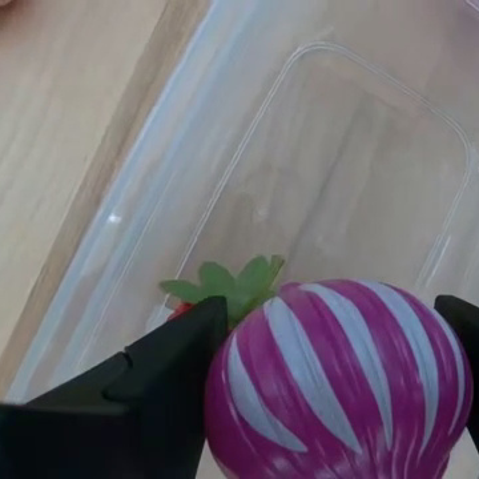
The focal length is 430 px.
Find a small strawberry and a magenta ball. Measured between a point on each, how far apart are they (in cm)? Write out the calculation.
Small strawberry: at (246, 290), depth ≈ 14.5 cm
Magenta ball: at (338, 401), depth ≈ 6.9 cm
Gap in the image plane ≈ 2.5 cm
Depth gap = 14.5 - 6.9 = 7.6 cm
Total distance = √(gap in the image plane² + depth gap²) = √(2.5² + 7.6²) = 8.0 cm
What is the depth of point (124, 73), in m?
0.136
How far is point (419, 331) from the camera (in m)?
0.076
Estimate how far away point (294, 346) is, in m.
0.073
